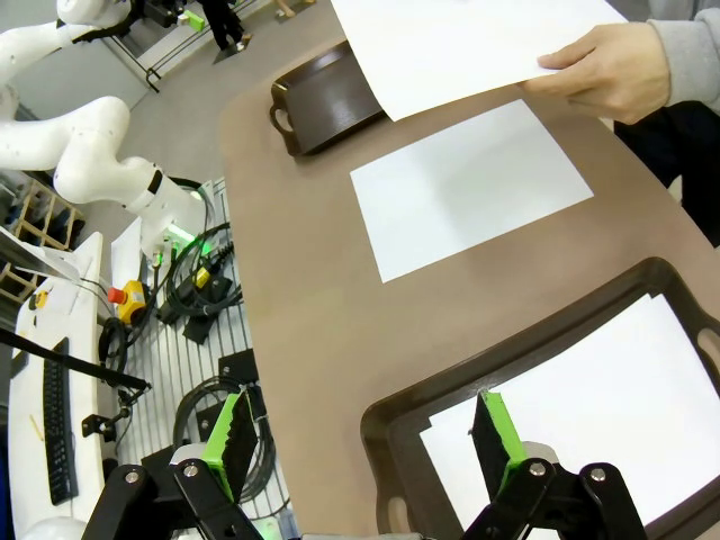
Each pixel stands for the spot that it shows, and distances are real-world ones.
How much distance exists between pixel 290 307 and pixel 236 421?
0.445 m

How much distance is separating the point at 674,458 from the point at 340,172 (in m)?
0.599

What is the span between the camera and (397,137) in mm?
618

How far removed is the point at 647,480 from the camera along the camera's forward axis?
0.300 meters

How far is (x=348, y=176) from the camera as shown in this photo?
24.58 inches

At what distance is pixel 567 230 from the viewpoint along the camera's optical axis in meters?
0.449

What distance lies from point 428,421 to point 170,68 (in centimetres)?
455.6

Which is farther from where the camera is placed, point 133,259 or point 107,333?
point 133,259

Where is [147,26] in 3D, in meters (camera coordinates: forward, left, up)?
(3.136, 2.205, 2.585)

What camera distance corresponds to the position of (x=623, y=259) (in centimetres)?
40.5

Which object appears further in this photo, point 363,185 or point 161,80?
point 161,80

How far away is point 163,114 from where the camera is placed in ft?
10.236

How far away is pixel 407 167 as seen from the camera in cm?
58.3

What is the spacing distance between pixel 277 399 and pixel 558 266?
0.385 m

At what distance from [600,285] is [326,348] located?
0.339 meters

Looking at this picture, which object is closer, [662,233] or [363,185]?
[662,233]

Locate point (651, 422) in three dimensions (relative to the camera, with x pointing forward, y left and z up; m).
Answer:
(0.323, -0.290, -0.143)

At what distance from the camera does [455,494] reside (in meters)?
0.376

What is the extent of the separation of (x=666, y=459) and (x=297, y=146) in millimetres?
699

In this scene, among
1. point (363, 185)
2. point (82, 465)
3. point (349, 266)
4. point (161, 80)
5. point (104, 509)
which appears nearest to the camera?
point (104, 509)

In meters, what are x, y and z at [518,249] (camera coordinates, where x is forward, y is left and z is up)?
(0.465, -0.183, 0.039)

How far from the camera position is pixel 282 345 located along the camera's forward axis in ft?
1.767

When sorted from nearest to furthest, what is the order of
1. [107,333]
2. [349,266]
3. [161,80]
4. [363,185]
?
1. [349,266]
2. [363,185]
3. [107,333]
4. [161,80]
